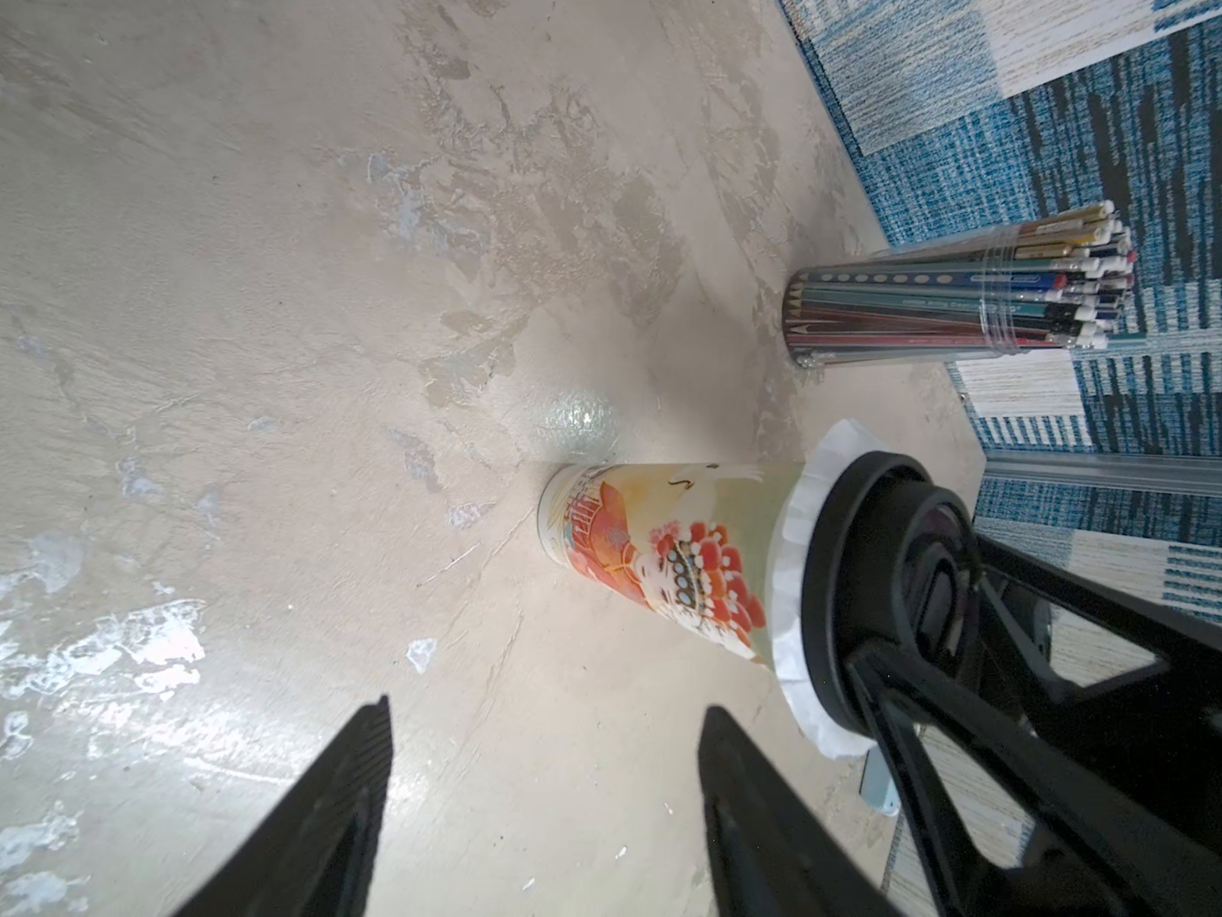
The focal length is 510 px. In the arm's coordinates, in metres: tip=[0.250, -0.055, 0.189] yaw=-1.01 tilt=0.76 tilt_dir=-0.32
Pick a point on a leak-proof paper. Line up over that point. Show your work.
Leak-proof paper: at (787, 555)
Where the gripper would land: (321, 558)
Offset right in the image ≈ 0.107 m
Offset up in the image ≈ 0.016 m
Image right, in the arm's axes = (cos(yaw), sin(yaw)) = (cos(-1.01), sin(-1.01)) = (0.532, -0.847)
Image up, in the arm's axes = (-sin(yaw), cos(yaw)) = (0.847, 0.532)
Move = offset right · image right + offset up · image up = 0.107 · (0.532, -0.847) + 0.016 · (0.847, 0.532) = (0.070, -0.082) m
Goal = tip + move = (0.250, -0.055) + (0.070, -0.082) = (0.320, -0.137) m
Length of the move = √(0.070² + (-0.082)²) = 0.108 m
Already lined up (within 0.02 m)? 0.108 ≥ 0.02, so no
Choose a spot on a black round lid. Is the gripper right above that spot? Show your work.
Black round lid: at (861, 571)
Where the gripper would land: (321, 558)
Offset right in the image ≈ 0.121 m
Offset up in the image ≈ 0.012 m, ignoring height (the point only appears below the landing spot because of the viewpoint)
Image right, in the arm's axes = (cos(yaw), sin(yaw)) = (cos(-1.01), sin(-1.01)) = (0.532, -0.847)
Image up, in the arm's axes = (-sin(yaw), cos(yaw)) = (0.847, 0.532)
Move = offset right · image right + offset up · image up = 0.121 · (0.532, -0.847) + 0.012 · (0.847, 0.532) = (0.075, -0.096) m
Goal = tip + move = (0.250, -0.055) + (0.075, -0.096) = (0.325, -0.151) m
Length of the move = √(0.075² + (-0.096)²) = 0.122 m
Lined up (within 0.02 m)? 0.122 ≥ 0.02, so no
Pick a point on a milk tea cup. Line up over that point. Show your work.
Milk tea cup: at (664, 555)
Where the gripper would land: (321, 558)
Offset right in the image ≈ 0.111 m
Offset up in the image ≈ 0.006 m
Image right, in the arm's axes = (cos(yaw), sin(yaw)) = (cos(-1.01), sin(-1.01)) = (0.532, -0.847)
Image up, in the arm's axes = (-sin(yaw), cos(yaw)) = (0.847, 0.532)
Move = offset right · image right + offset up · image up = 0.111 · (0.532, -0.847) + 0.006 · (0.847, 0.532) = (0.064, -0.091) m
Goal = tip + move = (0.250, -0.055) + (0.064, -0.091) = (0.314, -0.146) m
Length of the move = √(0.064² + (-0.091)²) = 0.111 m
Already lined up (within 0.02 m)? 0.111 ≥ 0.02, so no
